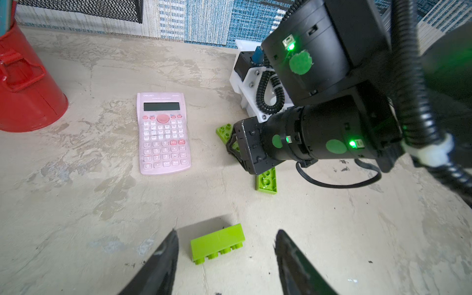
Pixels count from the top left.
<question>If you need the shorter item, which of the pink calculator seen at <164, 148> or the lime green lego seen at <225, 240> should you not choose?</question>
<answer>the pink calculator</answer>
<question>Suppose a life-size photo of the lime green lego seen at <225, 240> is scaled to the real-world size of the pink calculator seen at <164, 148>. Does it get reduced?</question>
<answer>no</answer>
